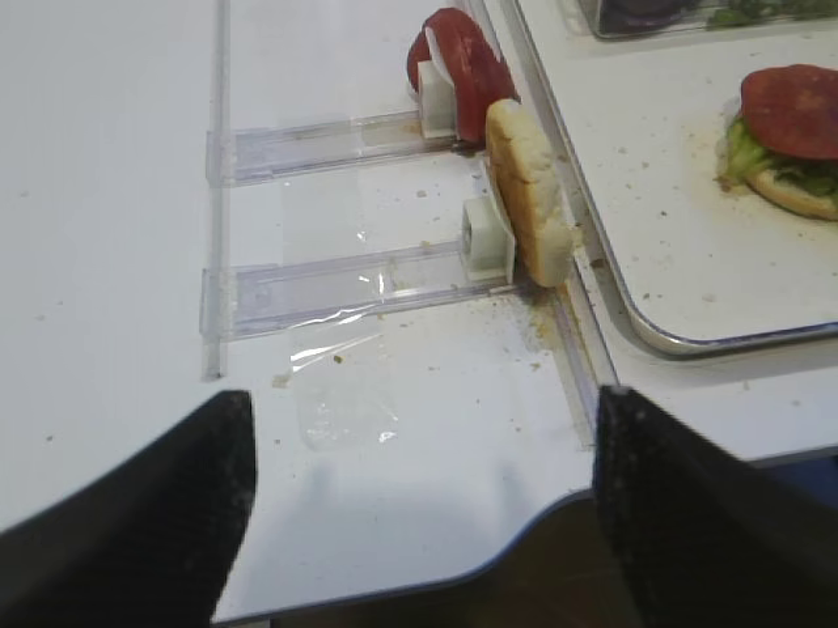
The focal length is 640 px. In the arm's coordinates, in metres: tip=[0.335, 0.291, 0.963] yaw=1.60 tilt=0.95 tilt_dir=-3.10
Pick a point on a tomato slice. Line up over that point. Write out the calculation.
Tomato slice: at (788, 111)
Spot straight below the gripper: (428, 571)
Offset right in the picture ≈ 0.189 m
Offset up in the picture ≈ 0.210 m
Picture right, in the arm's axes = (cos(yaw), sin(yaw)) = (cos(1.60), sin(1.60)) = (-0.029, 1.000)
Picture up, in the arm's axes = (-sin(yaw), cos(yaw)) = (-1.000, -0.029)
Move = offset right × picture right + offset up × picture up = 0.189 × (-0.029, 1.000) + 0.210 × (-1.000, -0.029) = (-0.215, 0.183) m
New position = tip + move = (0.335, 0.291) + (-0.215, 0.183) = (0.120, 0.474) m
Distance to move = √((-0.215)² + 0.183²) = 0.282 m
Lined up before the move (within 0.02 m)? 0.282 ≥ 0.02, so no
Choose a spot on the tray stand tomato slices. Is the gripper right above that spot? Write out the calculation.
Tray stand tomato slices: at (458, 59)
Spot straight below the gripper: (428, 571)
Offset right in the picture ≈ 0.020 m
Offset up in the picture ≈ 0.237 m
Picture right, in the arm's axes = (cos(yaw), sin(yaw)) = (cos(1.60), sin(1.60)) = (-0.029, 1.000)
Picture up, in the arm's axes = (-sin(yaw), cos(yaw)) = (-1.000, -0.029)
Move = offset right × picture right + offset up × picture up = 0.020 × (-0.029, 1.000) + 0.237 × (-1.000, -0.029) = (-0.238, 0.013) m
New position = tip + move = (0.335, 0.291) + (-0.238, 0.013) = (0.097, 0.304) m
Distance to move = √((-0.238)² + 0.013²) = 0.238 m
Lined up (within 0.02 m)? 0.238 ≥ 0.02, so no
